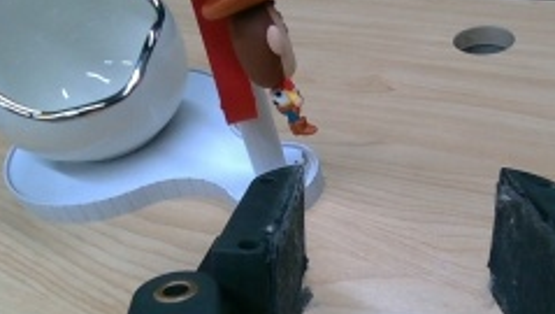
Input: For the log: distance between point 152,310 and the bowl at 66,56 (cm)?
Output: 36.4 centimetres
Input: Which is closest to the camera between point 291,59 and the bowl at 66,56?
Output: point 291,59
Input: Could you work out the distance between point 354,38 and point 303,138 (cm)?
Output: 14.6 centimetres
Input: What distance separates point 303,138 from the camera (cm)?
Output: 35.8 centimetres
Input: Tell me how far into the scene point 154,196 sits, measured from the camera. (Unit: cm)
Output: 34.0 centimetres
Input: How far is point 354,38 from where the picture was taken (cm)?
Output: 45.8 centimetres
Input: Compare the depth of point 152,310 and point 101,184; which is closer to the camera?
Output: point 152,310
